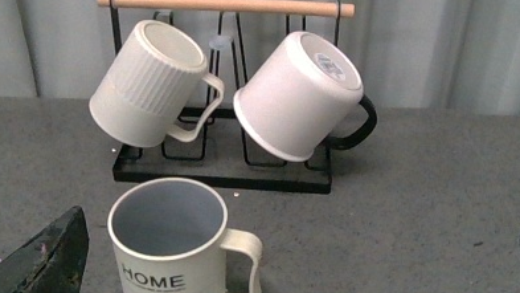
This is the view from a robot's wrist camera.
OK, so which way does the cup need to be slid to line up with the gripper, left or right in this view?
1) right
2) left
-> 1) right
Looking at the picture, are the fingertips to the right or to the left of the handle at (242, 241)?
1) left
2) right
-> 2) right
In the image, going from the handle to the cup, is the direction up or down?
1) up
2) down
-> 1) up
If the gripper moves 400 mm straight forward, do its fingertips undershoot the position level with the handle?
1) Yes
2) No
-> 2) No
